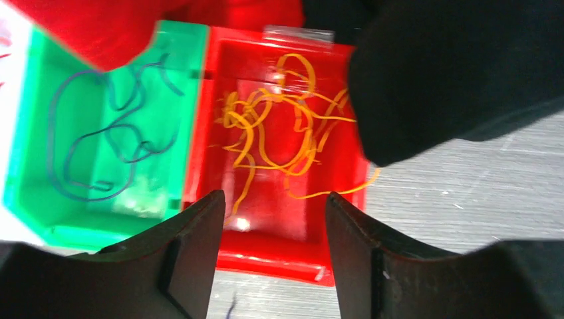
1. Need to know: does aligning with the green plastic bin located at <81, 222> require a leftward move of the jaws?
Yes.
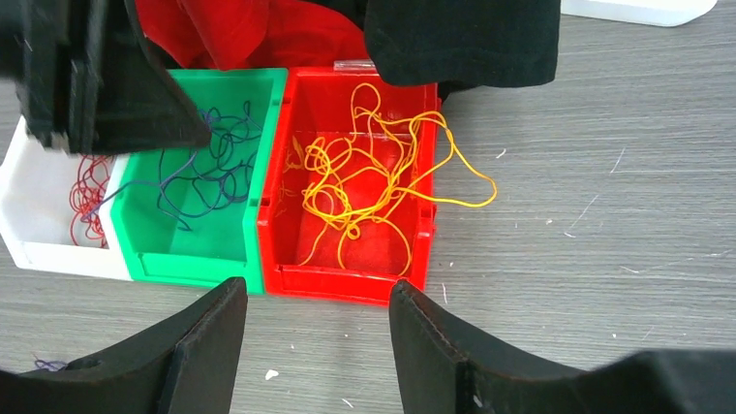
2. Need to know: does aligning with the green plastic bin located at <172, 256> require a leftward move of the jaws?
Yes.
